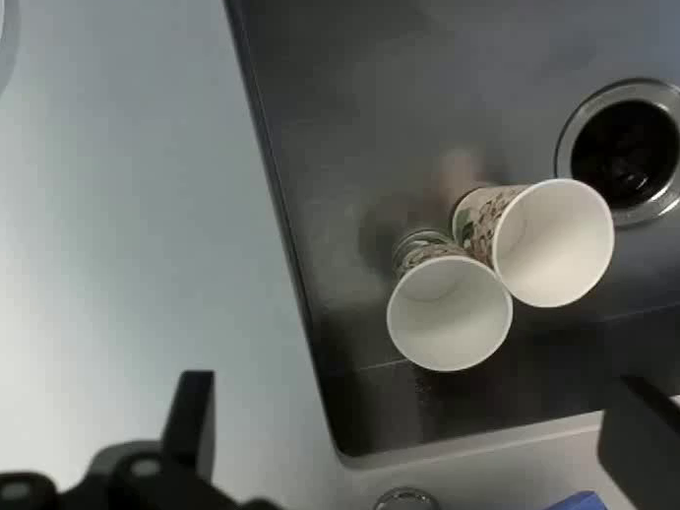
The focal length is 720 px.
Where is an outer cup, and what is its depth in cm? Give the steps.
Location: (451, 308)
Edges: (397, 276), (496, 348)
Size in the image = sqrt((496 - 397)^2 + (348 - 276)^2) = 122 px
True size: about 9.0 cm
Depth = focal length * true size / size in the image = 720 * 9.0 / 122 = 53.1 cm
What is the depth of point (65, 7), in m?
0.401
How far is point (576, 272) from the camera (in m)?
0.521
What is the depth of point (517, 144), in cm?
59.0
